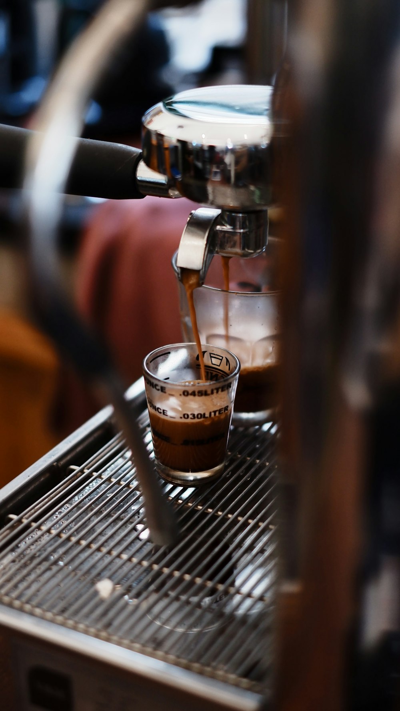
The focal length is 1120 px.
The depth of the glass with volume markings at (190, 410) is 21.4 in.
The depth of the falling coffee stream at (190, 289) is 20.7 in.
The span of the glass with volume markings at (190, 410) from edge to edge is 1.6 in.
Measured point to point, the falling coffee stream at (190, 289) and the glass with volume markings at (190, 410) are 2.4 in apart.
